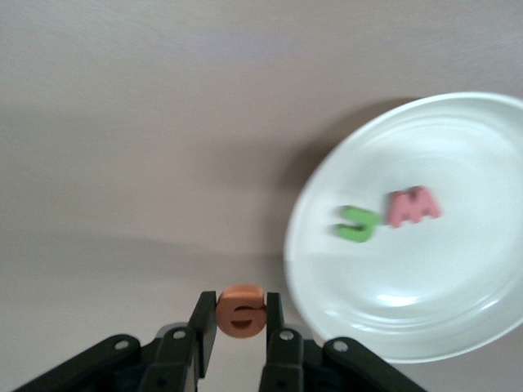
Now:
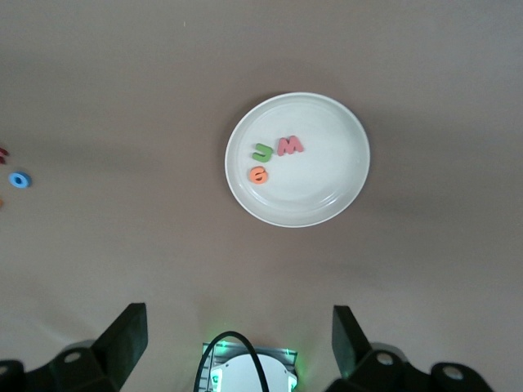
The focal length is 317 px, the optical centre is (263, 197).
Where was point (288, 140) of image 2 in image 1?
[410, 195]
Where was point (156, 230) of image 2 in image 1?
hidden
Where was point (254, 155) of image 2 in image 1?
[340, 230]
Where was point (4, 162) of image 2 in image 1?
out of view
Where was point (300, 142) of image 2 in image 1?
[434, 199]
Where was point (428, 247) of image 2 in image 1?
out of view
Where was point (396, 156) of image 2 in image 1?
out of view
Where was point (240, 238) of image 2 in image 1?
hidden
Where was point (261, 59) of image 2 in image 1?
[362, 31]
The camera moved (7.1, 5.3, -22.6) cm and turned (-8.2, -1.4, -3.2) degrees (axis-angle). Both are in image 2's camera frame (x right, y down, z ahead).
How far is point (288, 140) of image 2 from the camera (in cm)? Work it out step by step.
Same point in image 1: (410, 195)
Lens distortion: small
Without the rotation = (410, 195) rotated by (8.2, 1.4, 3.2) degrees = (422, 158)
Parallax in x = 422 - 288 = 134 px
Pixels from centre = 422 - 263 = 159 px
Depth = (focal length × move right - pixels from centre × move ahead) / parallax = (317 × 7.1 - 159 × (-22.6)) / 134 = (2250.7 - (-3593.4)) / 134 = 5844.1 / 134 = 43.6 cm
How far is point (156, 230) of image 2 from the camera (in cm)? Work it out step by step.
Same point in image 1: hidden, so can't triangulate
Estimated depth ≈ 51.7 cm
